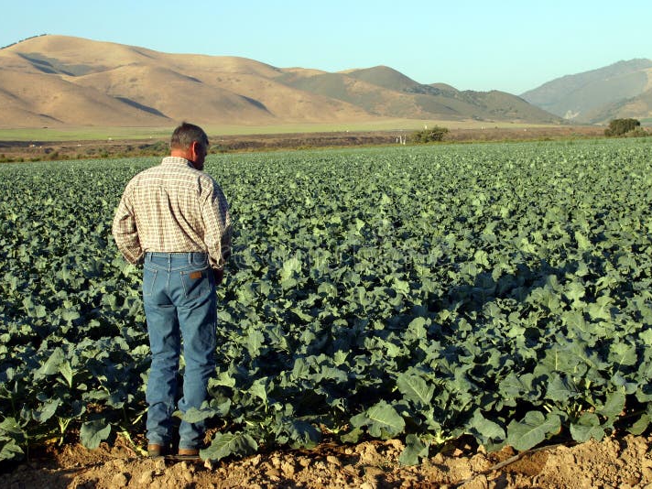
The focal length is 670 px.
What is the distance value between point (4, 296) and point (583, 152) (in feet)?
97.4

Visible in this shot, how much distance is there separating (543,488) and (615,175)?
17.8m

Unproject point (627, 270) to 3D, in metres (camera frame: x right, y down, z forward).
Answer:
(3.47, 0.30, 7.75)

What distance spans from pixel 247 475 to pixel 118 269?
224 inches

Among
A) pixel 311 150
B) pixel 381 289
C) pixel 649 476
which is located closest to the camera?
pixel 649 476

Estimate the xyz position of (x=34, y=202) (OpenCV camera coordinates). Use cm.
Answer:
(-821, -117, 1898)

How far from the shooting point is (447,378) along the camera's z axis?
4688 mm

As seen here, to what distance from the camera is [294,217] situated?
1326 centimetres

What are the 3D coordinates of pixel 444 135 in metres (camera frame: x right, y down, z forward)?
(13.93, -12.85, 79.19)

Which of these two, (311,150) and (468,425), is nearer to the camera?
(468,425)

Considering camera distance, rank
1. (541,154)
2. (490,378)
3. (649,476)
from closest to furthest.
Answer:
(649,476), (490,378), (541,154)

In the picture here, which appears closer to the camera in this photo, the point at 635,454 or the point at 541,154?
the point at 635,454

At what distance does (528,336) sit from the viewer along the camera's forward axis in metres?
5.88

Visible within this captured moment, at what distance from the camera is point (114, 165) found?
4209 cm

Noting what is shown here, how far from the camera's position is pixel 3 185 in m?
26.2

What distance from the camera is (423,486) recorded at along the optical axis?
13.6ft

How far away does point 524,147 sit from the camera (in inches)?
1706

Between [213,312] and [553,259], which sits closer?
[213,312]

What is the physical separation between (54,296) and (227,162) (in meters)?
33.8

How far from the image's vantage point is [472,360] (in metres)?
5.00

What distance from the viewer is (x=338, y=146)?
235 feet

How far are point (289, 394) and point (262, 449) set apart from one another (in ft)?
1.37

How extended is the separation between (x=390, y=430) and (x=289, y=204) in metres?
12.6
